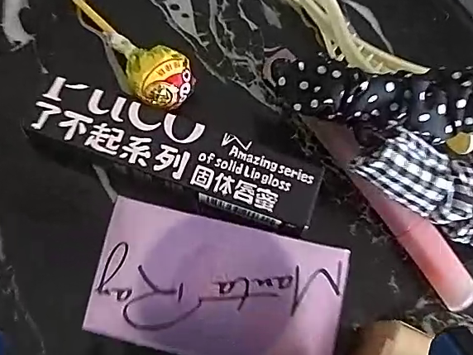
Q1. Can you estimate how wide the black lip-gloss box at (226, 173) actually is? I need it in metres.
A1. 0.027

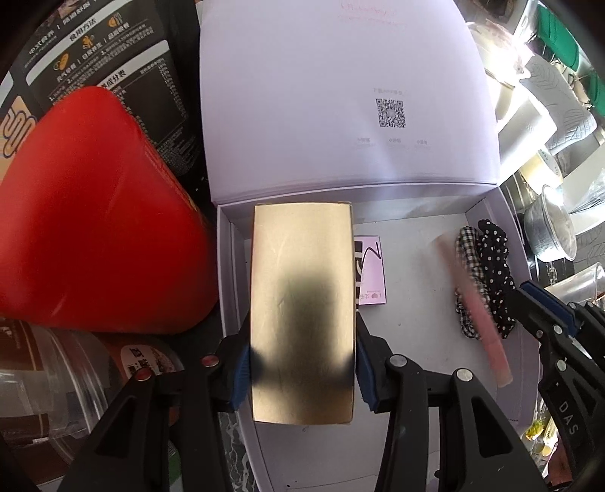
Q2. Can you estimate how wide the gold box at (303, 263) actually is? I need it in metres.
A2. 0.043

